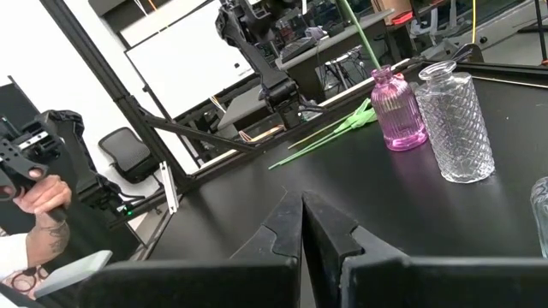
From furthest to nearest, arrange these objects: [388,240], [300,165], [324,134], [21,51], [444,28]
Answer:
[444,28], [21,51], [324,134], [300,165], [388,240]

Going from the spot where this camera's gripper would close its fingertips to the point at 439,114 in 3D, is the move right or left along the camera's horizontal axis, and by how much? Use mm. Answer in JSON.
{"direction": "right", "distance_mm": 151}

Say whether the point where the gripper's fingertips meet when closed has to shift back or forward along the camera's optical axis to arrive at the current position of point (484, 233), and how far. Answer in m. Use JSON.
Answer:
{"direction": "forward", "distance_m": 0.149}

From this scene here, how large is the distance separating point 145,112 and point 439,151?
705 millimetres

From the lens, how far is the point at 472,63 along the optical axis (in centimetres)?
55.7

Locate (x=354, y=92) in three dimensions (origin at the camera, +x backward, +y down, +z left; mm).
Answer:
(-782, -171, -209)

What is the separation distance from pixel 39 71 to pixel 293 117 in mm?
2744

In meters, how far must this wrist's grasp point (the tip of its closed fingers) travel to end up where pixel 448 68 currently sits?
0.24

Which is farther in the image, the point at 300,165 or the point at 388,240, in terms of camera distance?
the point at 300,165

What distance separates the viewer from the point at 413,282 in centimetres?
3.5

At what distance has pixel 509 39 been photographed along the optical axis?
113.06 inches

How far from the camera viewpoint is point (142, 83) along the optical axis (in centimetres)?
333.1

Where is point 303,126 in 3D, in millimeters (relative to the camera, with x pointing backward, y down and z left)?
(-748, -74, -64)

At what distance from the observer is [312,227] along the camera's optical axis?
83 mm

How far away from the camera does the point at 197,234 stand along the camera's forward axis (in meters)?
0.54

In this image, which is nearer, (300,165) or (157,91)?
(300,165)

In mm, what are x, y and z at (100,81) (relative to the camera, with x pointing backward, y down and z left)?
(-702, -184, 456)

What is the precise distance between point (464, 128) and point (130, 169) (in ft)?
12.58

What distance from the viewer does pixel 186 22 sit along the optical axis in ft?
10.48

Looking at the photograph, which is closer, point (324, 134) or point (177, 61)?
point (324, 134)

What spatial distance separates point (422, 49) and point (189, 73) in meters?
2.67

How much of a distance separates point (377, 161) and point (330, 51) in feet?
2.29

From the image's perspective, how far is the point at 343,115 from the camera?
71.3 cm

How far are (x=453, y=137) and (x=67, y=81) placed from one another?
3336 mm

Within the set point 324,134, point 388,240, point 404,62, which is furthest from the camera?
point 404,62

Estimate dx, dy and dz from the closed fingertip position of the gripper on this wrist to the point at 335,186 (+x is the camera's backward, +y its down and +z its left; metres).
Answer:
(-0.342, 0.034, -0.079)

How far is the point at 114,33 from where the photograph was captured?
10.741 feet
